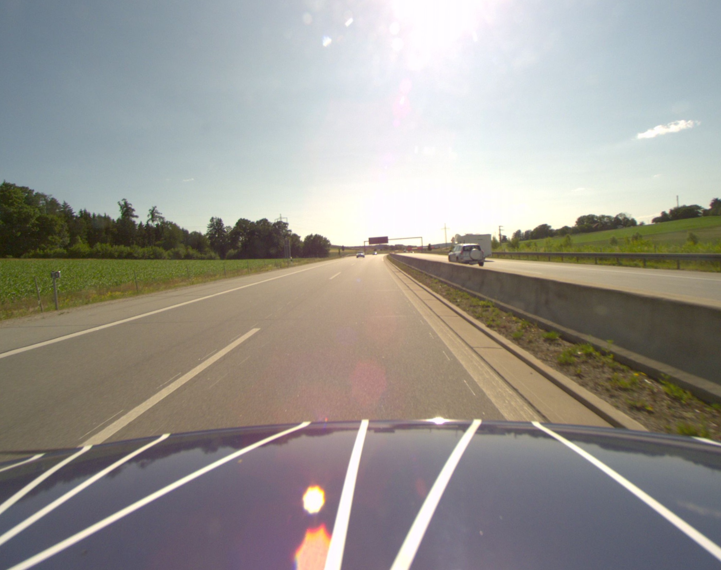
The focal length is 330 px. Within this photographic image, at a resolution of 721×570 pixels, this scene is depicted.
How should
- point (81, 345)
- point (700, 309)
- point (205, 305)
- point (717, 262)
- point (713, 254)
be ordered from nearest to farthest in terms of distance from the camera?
point (81, 345)
point (700, 309)
point (205, 305)
point (717, 262)
point (713, 254)

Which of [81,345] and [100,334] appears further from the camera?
[100,334]

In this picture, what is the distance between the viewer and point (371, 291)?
13.1 m

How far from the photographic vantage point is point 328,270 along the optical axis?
2747cm

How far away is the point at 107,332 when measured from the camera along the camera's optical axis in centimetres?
773

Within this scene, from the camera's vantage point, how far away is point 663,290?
1013 cm

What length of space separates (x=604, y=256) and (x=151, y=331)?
969 inches

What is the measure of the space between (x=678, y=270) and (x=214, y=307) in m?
20.9

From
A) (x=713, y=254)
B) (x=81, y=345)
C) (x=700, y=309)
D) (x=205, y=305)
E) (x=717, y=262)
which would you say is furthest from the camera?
(x=713, y=254)

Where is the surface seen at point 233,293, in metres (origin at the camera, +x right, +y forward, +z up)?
(-5.37, 14.27, -0.31)

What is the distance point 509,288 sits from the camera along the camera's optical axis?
7.43 metres

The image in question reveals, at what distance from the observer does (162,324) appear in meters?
8.43

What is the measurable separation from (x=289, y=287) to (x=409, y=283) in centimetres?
575

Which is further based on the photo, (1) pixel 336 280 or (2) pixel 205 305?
(1) pixel 336 280

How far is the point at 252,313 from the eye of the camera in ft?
30.8

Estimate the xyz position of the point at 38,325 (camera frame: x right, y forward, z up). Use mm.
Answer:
(-8301, 8820, -1011)

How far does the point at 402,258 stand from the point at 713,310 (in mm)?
29729

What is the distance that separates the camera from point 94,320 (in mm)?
9164

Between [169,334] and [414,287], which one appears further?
[414,287]

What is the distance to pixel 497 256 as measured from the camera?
18.5 m

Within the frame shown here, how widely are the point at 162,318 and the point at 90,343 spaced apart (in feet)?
8.06

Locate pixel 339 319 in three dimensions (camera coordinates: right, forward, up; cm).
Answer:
(-50, 818, -81)

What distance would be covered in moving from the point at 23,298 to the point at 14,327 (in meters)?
22.8
